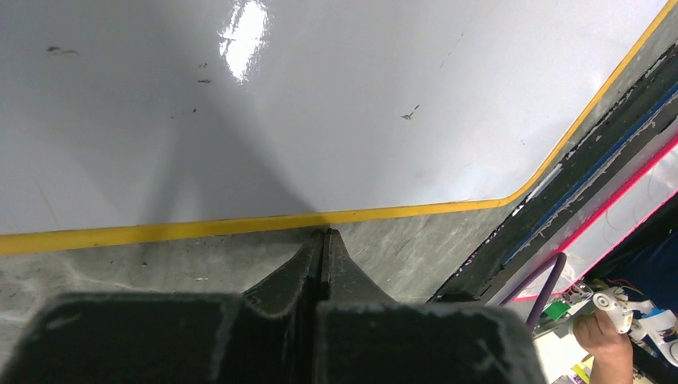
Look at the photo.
The point at (x=458, y=237) lies at roughly 9.1 in from the camera.
Weighing the point at (x=82, y=261) against the point at (x=93, y=330) for camera distance, the nearer is the point at (x=93, y=330).
The depth offset of the point at (x=455, y=51) relative to the point at (x=120, y=114) is 1.5 in.
The point at (x=117, y=285) is at a depth of 4.4 in.
The point at (x=636, y=57) lies at roughly 7.6 in from the camera.
